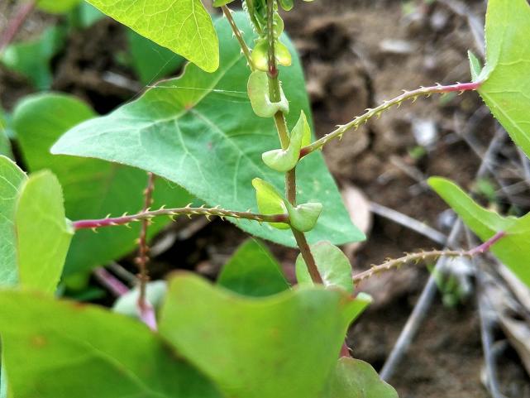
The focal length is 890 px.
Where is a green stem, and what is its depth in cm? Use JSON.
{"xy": [386, 107], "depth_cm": 15.2}
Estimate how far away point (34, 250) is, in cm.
13.4
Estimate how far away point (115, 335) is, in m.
0.126
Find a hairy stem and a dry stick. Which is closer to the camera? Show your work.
Hairy stem: pixel (176, 213), depth ≈ 15.0 cm
Dry stick: pixel (432, 281), depth ≈ 24.1 cm
Compare the depths: 15.0 < 24.1
Answer: hairy stem
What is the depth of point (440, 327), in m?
0.237
